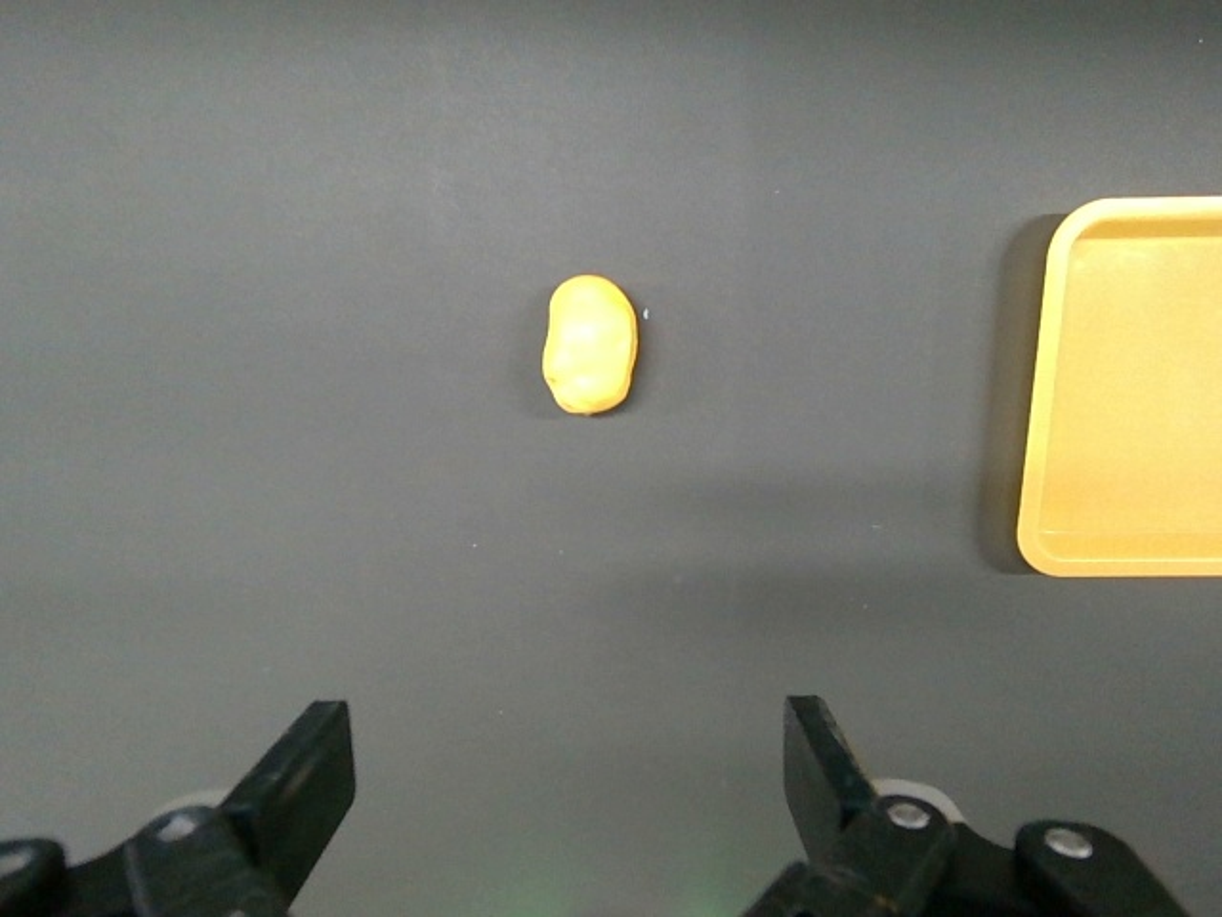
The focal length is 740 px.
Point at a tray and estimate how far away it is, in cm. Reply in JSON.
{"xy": [1127, 383], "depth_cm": 52.8}
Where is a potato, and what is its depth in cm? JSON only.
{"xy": [589, 344], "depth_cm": 49.6}
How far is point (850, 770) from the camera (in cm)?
11.9
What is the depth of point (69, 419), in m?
0.56
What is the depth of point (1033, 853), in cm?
9.6
